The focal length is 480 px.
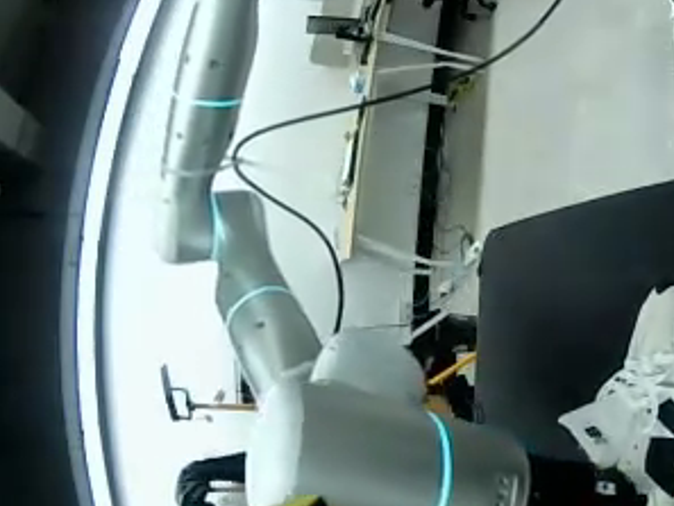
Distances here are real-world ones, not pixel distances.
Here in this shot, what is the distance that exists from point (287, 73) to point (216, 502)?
3.009m

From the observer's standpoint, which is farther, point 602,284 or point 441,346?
point 441,346

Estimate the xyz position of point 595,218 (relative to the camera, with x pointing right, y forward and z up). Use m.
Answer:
(0.342, 0.577, 0.055)

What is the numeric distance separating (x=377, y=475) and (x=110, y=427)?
11.236 ft

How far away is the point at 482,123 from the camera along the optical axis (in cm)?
288.8

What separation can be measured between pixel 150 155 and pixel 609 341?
3.314m

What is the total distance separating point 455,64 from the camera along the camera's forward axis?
10.169ft

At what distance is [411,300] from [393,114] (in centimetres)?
145.3

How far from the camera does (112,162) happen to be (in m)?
3.174

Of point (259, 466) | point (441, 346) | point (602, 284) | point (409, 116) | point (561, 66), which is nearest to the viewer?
point (259, 466)

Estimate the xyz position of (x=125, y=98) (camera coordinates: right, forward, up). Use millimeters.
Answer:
(-1566, 3051, 1111)

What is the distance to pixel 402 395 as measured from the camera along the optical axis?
0.361 meters

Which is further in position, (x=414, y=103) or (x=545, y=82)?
(x=414, y=103)

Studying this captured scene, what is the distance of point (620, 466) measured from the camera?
338 millimetres

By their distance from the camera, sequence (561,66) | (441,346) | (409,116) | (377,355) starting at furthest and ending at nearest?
(409,116)
(441,346)
(561,66)
(377,355)

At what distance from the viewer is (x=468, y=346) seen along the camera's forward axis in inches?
104.59

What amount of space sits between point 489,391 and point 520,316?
0.597ft

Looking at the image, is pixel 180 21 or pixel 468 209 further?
pixel 180 21

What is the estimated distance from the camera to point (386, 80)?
3.515 meters

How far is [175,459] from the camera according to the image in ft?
10.051

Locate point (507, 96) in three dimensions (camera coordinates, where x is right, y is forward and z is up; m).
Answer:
(0.926, 2.581, 0.947)

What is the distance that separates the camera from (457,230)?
3.112 m

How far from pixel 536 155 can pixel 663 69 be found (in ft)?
2.958
